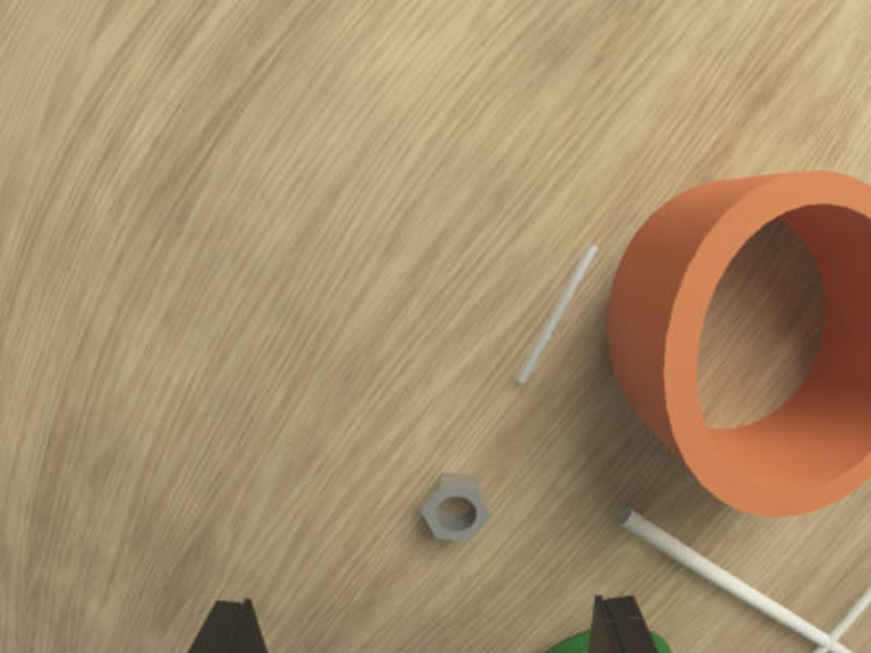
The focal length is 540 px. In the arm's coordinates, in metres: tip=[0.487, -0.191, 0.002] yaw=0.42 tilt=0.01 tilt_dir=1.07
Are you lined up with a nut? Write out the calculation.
Nut: pixel (455, 522)
Spot straight below the gripper: (431, 499)
Gap right in the image ≈ 0.006 m
Gap up in the image ≈ -0.013 m
Image right, in the arm's axes = (cos(yaw), sin(yaw)) = (cos(0.42), sin(0.42)) = (0.913, 0.408)
Image up, in the arm's axes = (-sin(yaw), cos(yaw)) = (-0.408, 0.913)
Move = gap right × image right + gap up × image up = 0.006 × (0.913, 0.408) + (-0.013) × (-0.408, 0.913) = (0.011, -0.009) m
New position = tip + move = (0.487, -0.191) + (0.011, -0.009) = (0.498, -0.200) m
Length of the move = √(0.011² + (-0.009)²) = 0.014 m
Lined up (within 0.02 m)? 0.014 < 0.02, so yes
